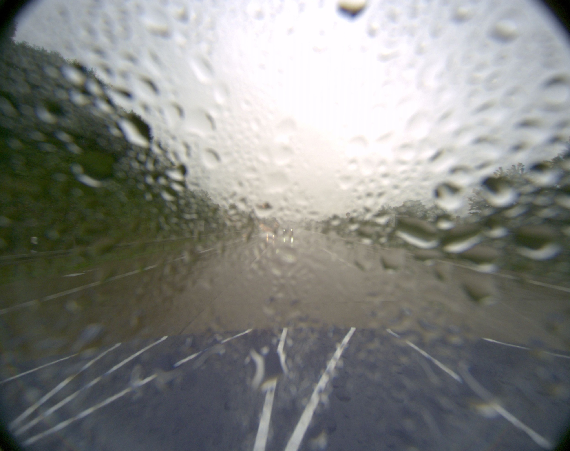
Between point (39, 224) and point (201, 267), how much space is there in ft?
39.5

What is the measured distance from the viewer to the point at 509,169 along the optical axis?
27.5 m

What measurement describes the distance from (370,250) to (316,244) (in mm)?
5462

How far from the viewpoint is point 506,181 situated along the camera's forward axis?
89.9 feet

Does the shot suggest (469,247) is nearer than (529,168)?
Yes

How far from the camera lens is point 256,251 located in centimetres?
1338

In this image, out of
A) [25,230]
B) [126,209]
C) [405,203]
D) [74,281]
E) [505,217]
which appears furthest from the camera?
[405,203]

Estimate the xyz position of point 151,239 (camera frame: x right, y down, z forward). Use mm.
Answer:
(-13988, 1215, 20766)

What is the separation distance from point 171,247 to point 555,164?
4277cm

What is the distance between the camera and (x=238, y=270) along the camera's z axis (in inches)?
300

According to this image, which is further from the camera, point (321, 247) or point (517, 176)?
point (517, 176)

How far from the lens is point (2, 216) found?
37.6 ft

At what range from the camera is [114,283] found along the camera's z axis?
6.17 meters

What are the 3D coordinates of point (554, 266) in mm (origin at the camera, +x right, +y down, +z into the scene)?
(7308, 1061, 5444)

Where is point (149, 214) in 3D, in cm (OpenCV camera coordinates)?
(-1916, -190, 2800)

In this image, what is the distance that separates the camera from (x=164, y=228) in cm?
2443

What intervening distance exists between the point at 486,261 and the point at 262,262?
28.2 feet

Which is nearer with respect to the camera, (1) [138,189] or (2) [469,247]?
(2) [469,247]

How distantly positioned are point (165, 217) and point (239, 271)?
2117 cm

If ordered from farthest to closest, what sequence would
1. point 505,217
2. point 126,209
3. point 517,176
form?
point 505,217
point 517,176
point 126,209

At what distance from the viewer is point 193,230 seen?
29.9 meters

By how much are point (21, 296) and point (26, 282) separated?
7.33 feet

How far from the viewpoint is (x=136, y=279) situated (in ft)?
22.0
